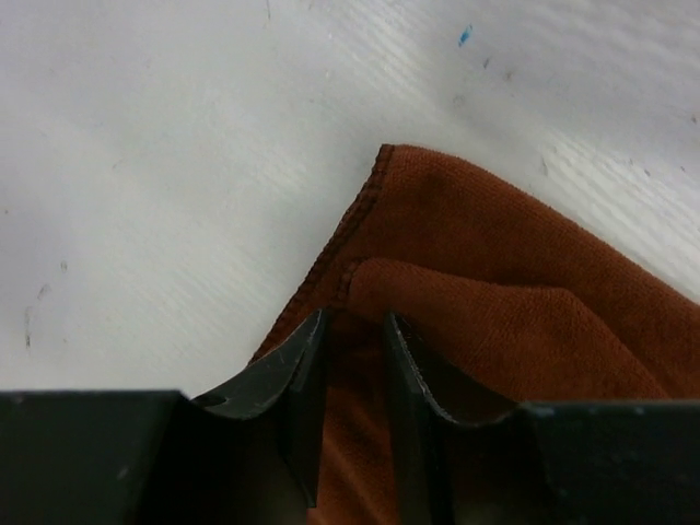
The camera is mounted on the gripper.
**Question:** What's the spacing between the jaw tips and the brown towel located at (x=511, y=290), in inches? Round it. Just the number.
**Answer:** 2

